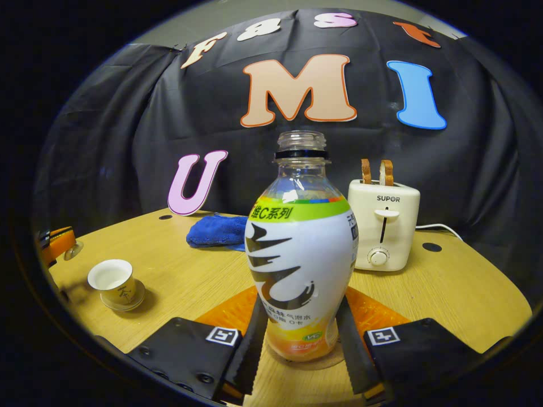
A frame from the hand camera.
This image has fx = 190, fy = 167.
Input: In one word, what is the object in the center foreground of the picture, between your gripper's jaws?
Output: Bottle
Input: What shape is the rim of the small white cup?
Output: Round, like a circle
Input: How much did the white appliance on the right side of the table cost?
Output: Can't tell from the photo
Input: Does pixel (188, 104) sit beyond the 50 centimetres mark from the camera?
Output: Yes.
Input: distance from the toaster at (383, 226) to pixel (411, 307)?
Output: 15.1 centimetres.
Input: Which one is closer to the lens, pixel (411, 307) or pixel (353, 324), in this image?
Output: Pixel (353, 324).
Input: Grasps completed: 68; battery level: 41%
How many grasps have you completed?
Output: I have completed 68 grasps.
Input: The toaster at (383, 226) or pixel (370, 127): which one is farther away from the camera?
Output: Pixel (370, 127).
